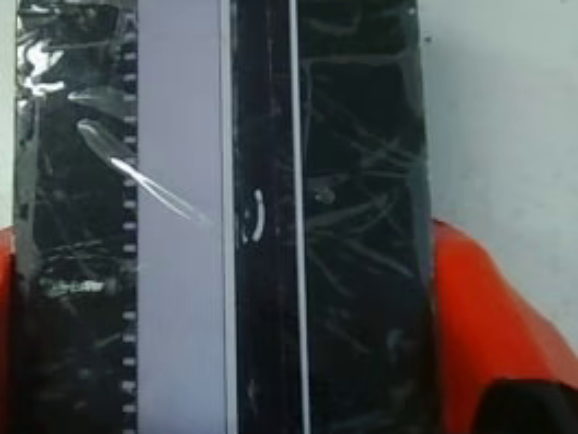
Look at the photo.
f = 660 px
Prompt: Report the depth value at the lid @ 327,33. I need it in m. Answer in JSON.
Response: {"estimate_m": 0.110}

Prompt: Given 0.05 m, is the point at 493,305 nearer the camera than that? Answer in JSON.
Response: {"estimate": false}

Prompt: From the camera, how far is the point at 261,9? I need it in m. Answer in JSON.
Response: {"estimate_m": 0.110}

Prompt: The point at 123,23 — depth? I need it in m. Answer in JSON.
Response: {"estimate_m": 0.109}

